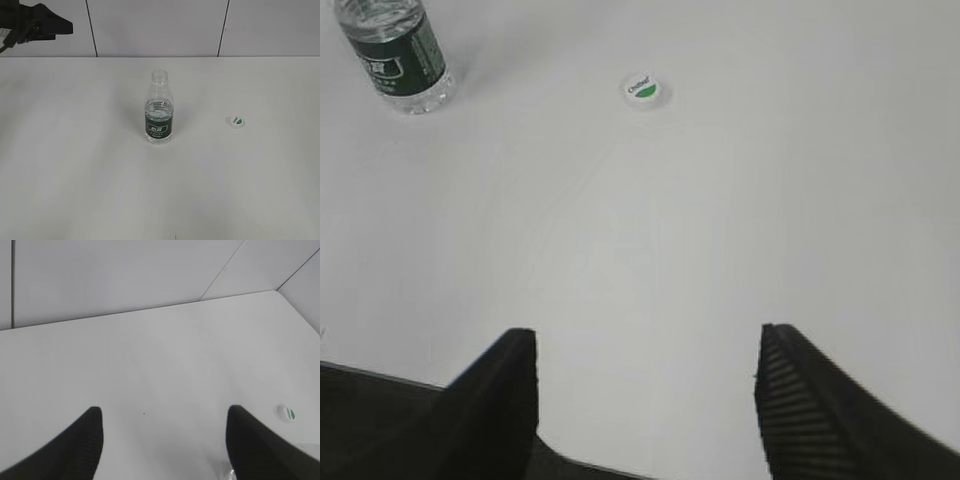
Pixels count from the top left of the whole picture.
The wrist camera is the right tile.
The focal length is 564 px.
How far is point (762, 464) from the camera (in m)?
0.327
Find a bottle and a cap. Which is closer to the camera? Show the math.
Bottle: pixel (395, 45), depth ≈ 40.0 cm
Cap: pixel (645, 90), depth ≈ 45.5 cm
Depths: 40.0 < 45.5
Closer: bottle
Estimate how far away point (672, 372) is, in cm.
35.2
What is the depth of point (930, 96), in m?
0.454
